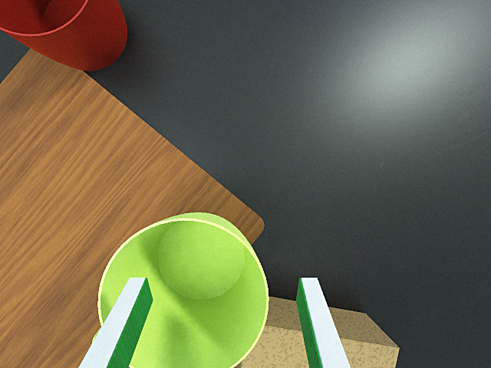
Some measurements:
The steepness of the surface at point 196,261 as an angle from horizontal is 0 degrees.
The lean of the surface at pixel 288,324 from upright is 0 degrees.
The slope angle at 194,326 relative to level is 83 degrees.
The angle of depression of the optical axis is 86 degrees.
